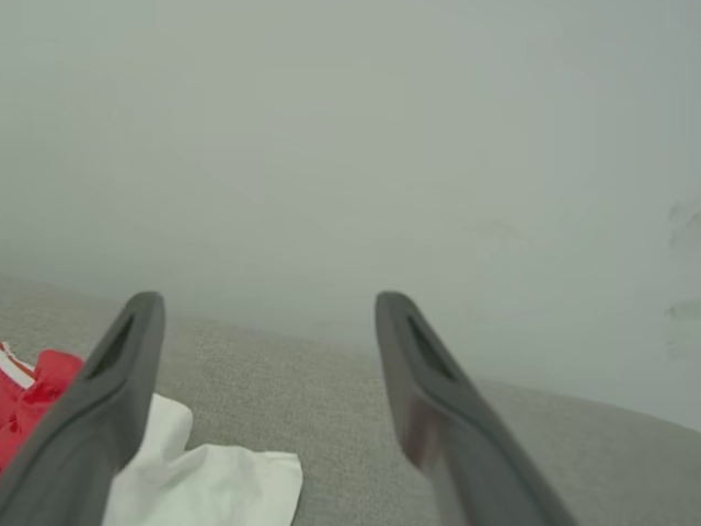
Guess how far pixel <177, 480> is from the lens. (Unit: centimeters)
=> ~24.4 cm
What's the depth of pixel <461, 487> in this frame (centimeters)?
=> ~7.3 cm
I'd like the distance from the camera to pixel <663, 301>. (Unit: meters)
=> ~0.582 m
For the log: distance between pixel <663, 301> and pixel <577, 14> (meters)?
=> ~0.292 m
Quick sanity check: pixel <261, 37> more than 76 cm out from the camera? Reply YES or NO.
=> NO
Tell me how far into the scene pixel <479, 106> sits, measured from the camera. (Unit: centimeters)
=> ~51.5 cm
